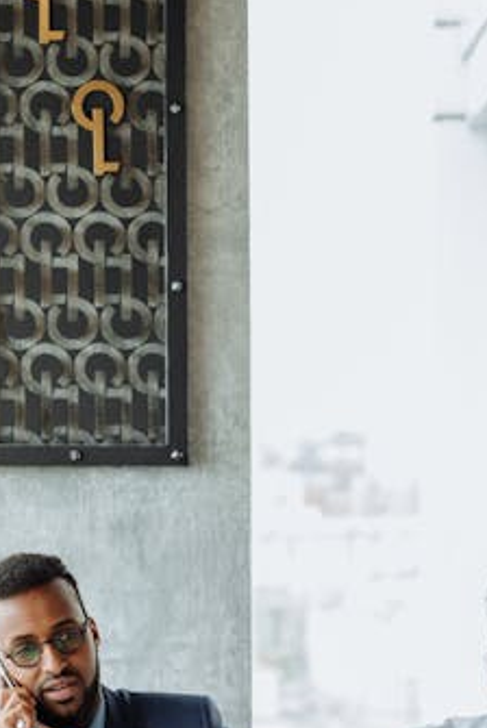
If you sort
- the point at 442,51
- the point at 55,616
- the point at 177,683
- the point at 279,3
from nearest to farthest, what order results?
the point at 55,616 → the point at 177,683 → the point at 279,3 → the point at 442,51

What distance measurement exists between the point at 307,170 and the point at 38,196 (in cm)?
112

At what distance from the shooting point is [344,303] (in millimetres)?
4586

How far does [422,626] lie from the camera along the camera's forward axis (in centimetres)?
473

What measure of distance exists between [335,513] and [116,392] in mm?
1099

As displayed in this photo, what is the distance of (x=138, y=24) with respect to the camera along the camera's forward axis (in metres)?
3.63

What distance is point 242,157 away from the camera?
361 cm

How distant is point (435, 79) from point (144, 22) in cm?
215

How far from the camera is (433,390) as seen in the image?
5443 millimetres

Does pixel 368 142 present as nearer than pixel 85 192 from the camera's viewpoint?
No

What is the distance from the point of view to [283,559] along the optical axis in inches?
176

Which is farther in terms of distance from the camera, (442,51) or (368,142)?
(442,51)

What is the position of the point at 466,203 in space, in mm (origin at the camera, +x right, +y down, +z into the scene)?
(763, -549, 5983)

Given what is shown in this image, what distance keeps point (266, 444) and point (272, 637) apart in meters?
0.50

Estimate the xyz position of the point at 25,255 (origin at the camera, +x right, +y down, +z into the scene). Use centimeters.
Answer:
(-45, -22, 361)

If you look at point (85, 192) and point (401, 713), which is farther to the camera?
point (401, 713)

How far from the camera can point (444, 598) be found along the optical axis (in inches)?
210

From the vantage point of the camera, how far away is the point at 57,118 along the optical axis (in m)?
3.64

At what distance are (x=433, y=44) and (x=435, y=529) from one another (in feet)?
5.08

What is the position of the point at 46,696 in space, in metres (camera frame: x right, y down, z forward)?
(-0.33, 0.56, 2.91)

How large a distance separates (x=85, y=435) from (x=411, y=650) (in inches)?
55.6

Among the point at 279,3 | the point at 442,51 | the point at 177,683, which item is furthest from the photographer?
the point at 442,51

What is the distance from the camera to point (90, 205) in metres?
3.62
